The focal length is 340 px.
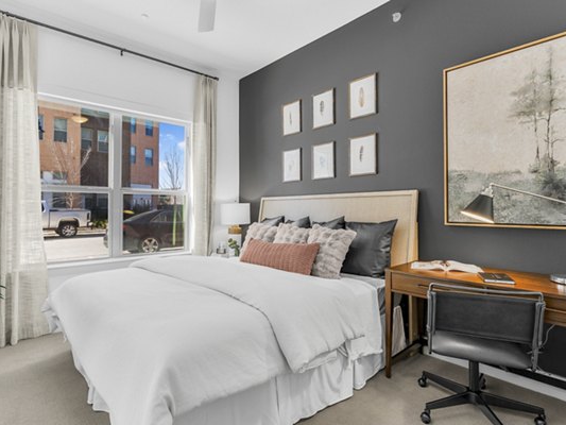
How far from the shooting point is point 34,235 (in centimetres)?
315

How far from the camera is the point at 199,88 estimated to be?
4.33m

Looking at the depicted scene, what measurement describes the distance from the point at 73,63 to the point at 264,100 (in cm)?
215

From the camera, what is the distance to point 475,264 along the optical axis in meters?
2.54

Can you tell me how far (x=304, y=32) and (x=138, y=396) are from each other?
3562 mm

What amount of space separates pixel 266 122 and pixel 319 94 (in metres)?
0.95

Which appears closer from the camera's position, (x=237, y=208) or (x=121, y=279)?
(x=121, y=279)

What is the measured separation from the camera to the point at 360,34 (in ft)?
10.8

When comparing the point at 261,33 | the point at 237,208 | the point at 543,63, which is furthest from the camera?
the point at 237,208

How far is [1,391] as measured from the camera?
2.19 metres

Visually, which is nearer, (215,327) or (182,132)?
(215,327)

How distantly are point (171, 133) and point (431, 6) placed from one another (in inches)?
125

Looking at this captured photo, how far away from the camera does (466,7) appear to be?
256 centimetres

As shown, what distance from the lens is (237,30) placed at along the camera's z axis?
11.6ft

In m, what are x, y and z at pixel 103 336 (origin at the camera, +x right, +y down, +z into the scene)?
(-0.88, 0.61, 1.65)

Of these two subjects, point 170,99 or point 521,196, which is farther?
point 170,99

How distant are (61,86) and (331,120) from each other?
2.74 metres

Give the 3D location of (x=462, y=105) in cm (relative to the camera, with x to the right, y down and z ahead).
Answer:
(137, -81, 258)

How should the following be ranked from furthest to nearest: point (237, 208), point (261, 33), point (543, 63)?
point (237, 208)
point (261, 33)
point (543, 63)

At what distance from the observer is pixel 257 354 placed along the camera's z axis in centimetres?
161

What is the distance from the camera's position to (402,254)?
2831 mm

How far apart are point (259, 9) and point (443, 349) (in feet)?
10.4

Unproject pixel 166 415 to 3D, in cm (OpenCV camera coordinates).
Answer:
(-44, 76, 125)
